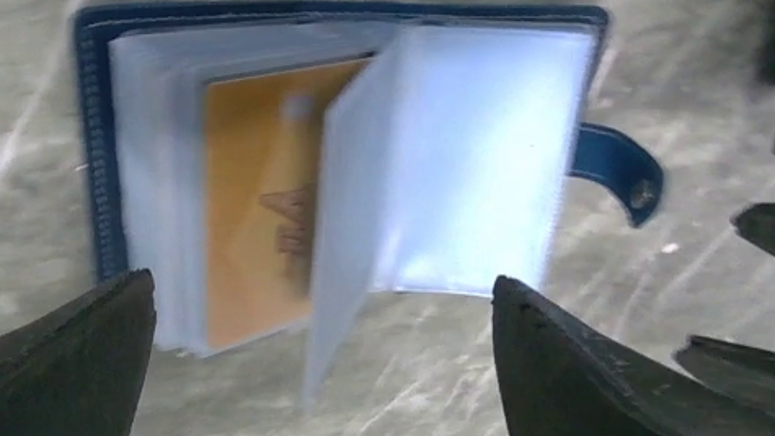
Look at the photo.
### Gripper needs to go left or right to reach the orange-gold card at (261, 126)? Format: JSON
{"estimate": "left"}

### How far is it, along the gripper's heading, from the fingertips to the orange-gold card? Measure in centimetres. No need to be exact. Format: JSON
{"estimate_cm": 5}

